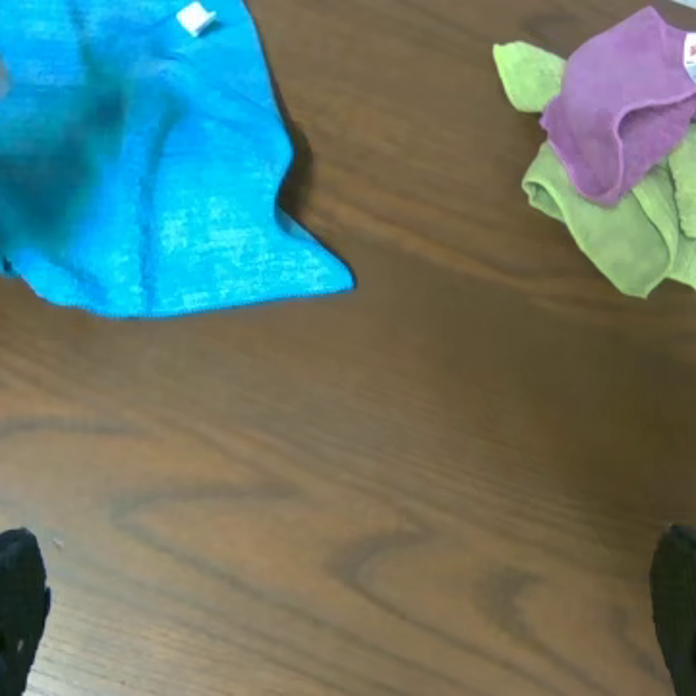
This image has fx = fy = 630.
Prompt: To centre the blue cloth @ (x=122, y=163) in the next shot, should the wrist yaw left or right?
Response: Left

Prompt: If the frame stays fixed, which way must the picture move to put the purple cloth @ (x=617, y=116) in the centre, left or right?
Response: Left

